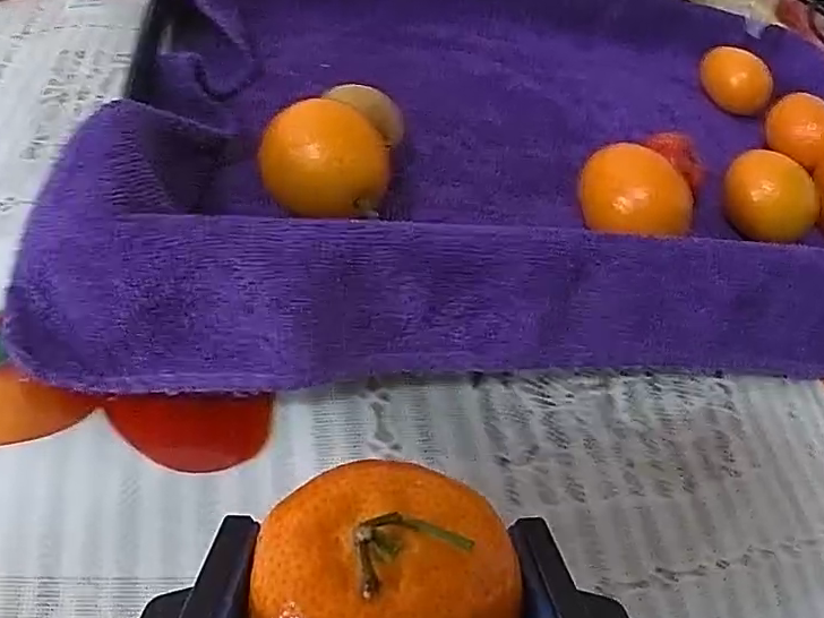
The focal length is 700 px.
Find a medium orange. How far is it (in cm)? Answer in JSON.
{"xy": [385, 575], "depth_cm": 8.8}
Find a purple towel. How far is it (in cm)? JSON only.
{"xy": [159, 264], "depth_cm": 12.5}
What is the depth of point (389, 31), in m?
0.274
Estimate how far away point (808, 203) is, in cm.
20.0
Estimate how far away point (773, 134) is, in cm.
26.1
